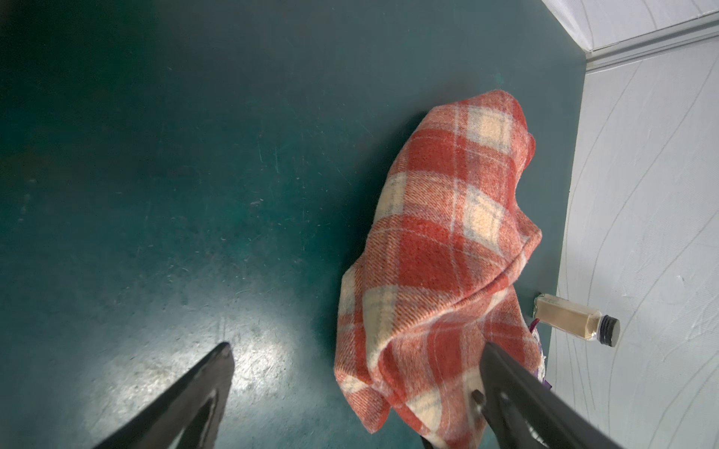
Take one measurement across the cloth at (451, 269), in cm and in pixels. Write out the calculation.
Physical size: about 13.9 cm
Endpoints: (348, 269), (521, 270)
Size in the image = sqrt((521 - 348)^2 + (270 - 269)^2) = 173 px
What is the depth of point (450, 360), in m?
0.222
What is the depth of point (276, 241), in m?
0.187
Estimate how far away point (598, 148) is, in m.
0.482
